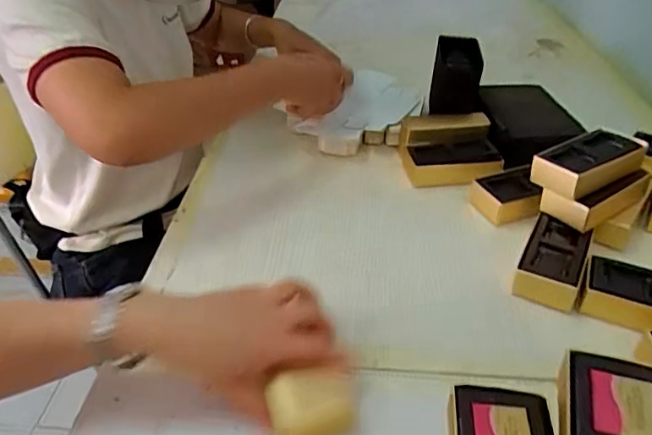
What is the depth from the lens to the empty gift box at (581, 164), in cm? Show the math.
Edge pixels: (537, 185), (637, 140)
True span across the line of sight ≈ 11.6 cm
Apparent span = √((637 - 537)² + (185 - 140)²) = 110 px
Focal length ≈ 530 px
Distance from the camera = focal length × true span / apparent span = 530 × 11.6 / 110 = 55.9 cm
